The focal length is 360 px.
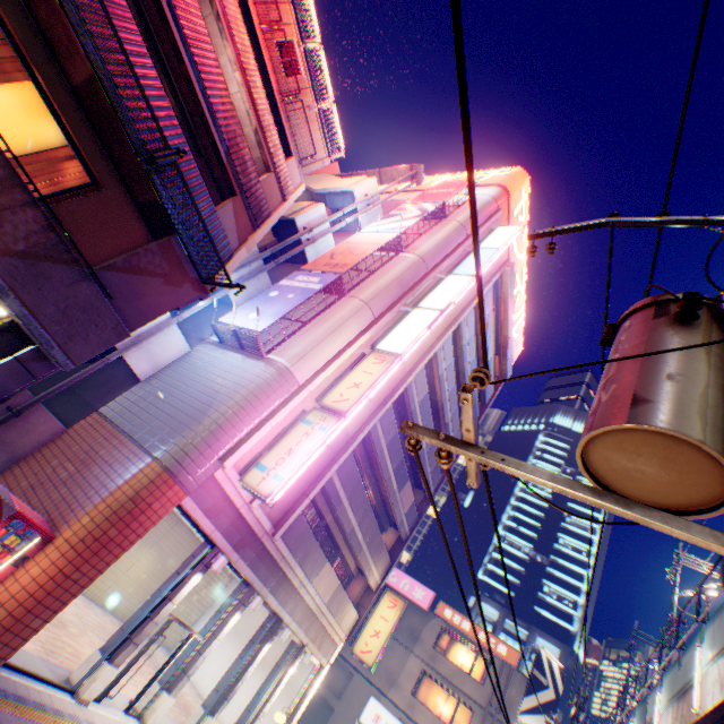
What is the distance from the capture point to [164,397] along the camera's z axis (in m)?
11.9

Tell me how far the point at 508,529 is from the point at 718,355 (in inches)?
2573

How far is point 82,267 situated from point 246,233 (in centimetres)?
496

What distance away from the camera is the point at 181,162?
780 centimetres

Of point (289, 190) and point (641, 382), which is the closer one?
point (641, 382)

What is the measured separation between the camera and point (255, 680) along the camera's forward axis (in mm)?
17781

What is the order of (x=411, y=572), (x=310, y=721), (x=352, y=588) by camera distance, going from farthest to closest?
(x=411, y=572)
(x=310, y=721)
(x=352, y=588)

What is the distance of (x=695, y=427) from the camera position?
79.4 inches

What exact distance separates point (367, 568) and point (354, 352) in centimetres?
1184

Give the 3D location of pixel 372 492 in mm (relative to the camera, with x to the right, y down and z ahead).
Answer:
(600, 7292, 20203)

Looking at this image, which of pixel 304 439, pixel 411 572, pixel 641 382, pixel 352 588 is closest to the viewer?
pixel 641 382

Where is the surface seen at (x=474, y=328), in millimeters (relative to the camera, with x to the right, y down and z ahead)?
(7992, -2370, 25703)

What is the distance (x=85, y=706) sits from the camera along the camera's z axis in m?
8.77

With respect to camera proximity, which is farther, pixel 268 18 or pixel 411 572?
pixel 411 572

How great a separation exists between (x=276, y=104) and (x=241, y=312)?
30.1ft

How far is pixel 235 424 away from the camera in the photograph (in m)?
10.7

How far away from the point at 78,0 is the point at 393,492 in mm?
19411

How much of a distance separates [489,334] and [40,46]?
2476 centimetres

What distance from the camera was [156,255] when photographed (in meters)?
7.29

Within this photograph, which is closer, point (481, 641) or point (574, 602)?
point (481, 641)

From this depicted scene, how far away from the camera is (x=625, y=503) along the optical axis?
82.7 inches

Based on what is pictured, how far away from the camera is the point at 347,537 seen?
1827 cm

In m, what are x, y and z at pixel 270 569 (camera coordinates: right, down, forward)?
(-3.31, 7.54, 13.15)
